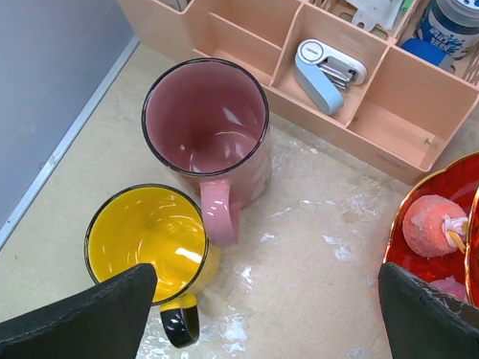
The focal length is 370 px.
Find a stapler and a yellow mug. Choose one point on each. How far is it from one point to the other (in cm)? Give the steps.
Stapler: pixel (327, 71), depth ≈ 34.0 cm
Yellow mug: pixel (148, 224), depth ≈ 33.0 cm
Offset in the image plane ≈ 21.2 cm
Depth offset = 34.0 − 33.0 = 1.0 cm
Distance = √(offset in the image plane² + depth offset²) = √(21.2² + 1.0²) = 21.2 cm
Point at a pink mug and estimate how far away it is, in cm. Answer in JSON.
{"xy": [206, 109], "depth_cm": 31.0}
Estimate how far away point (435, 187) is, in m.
0.331
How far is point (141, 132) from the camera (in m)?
0.375
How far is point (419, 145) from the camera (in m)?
0.376
